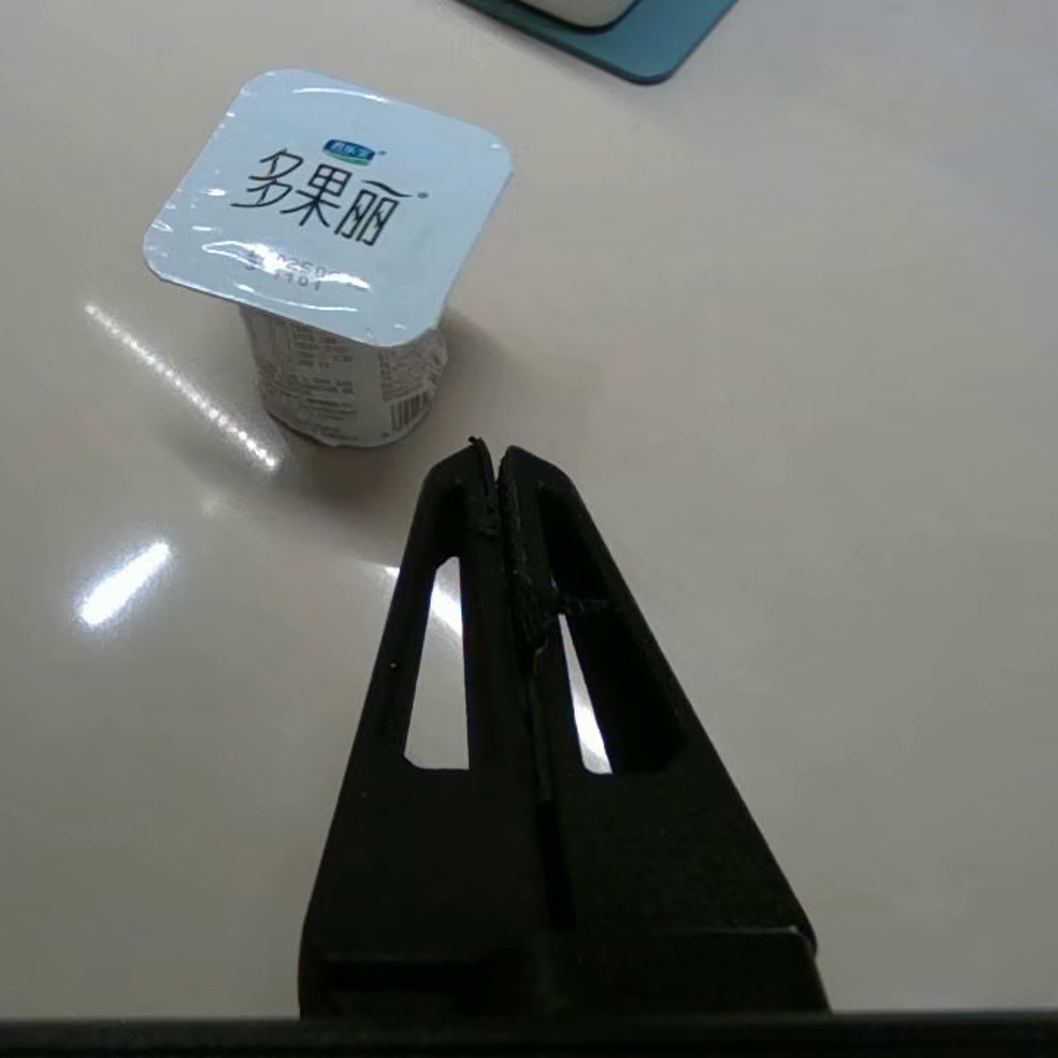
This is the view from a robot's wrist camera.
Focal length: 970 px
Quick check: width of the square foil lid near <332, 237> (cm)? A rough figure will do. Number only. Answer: 6
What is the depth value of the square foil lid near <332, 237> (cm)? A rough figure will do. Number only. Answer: 21
